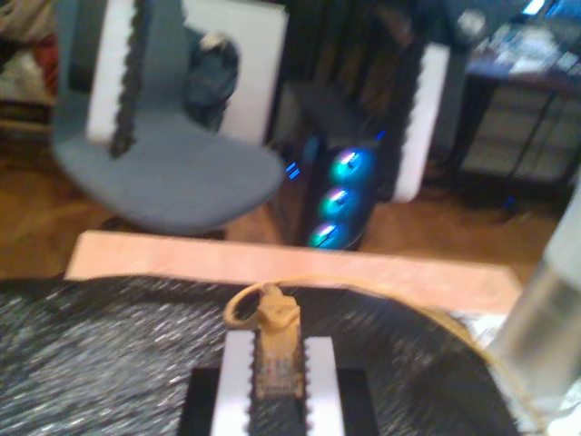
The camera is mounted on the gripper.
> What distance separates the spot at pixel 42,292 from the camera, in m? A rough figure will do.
About 0.49 meters.
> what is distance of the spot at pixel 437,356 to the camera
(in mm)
About 538 millimeters.
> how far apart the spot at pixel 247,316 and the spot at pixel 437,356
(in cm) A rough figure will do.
About 19 centimeters.
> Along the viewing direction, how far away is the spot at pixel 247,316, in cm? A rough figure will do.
About 52 centimeters.
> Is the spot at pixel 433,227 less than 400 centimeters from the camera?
Yes.
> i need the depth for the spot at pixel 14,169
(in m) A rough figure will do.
About 2.06 meters.
